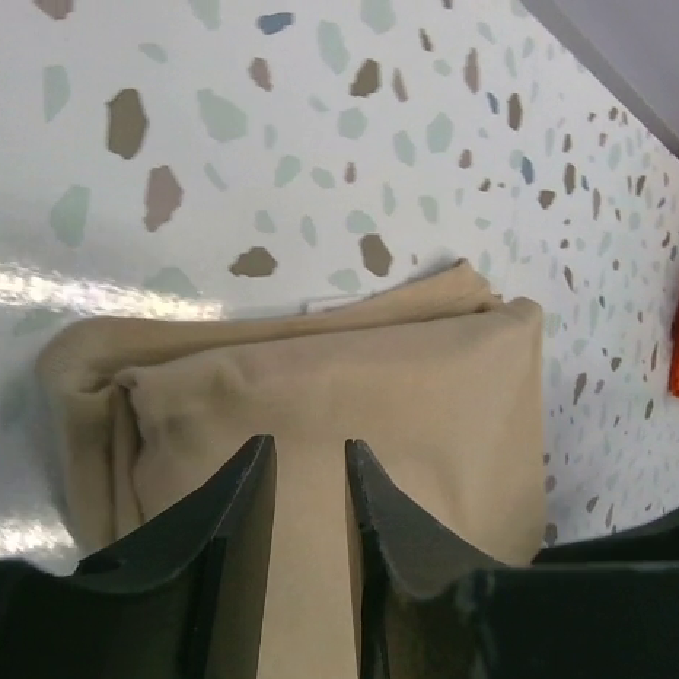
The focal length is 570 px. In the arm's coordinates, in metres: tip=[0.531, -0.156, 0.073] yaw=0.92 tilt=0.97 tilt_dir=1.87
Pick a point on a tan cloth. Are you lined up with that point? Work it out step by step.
Tan cloth: pixel (423, 370)
Going straight down, the gripper lands at: (216, 417)
Offset right in the picture ≈ 0.094 m
Offset up in the picture ≈ 0.009 m
Picture right, in the arm's axes = (cos(yaw), sin(yaw)) = (cos(0.92), sin(0.92)) = (0.606, 0.796)
Picture up, in the arm's axes = (-sin(yaw), cos(yaw)) = (-0.796, 0.606)
Move = offset right × picture right + offset up × picture up = 0.094 × (0.606, 0.796) + 0.009 × (-0.796, 0.606) = (0.050, 0.080) m
New position = tip + move = (0.531, -0.156) + (0.050, 0.080) = (0.581, -0.076) m
Length of the move = √(0.050² + 0.080²) = 0.094 m
Lined up (within 0.02 m)? 0.094 ≥ 0.02, so no
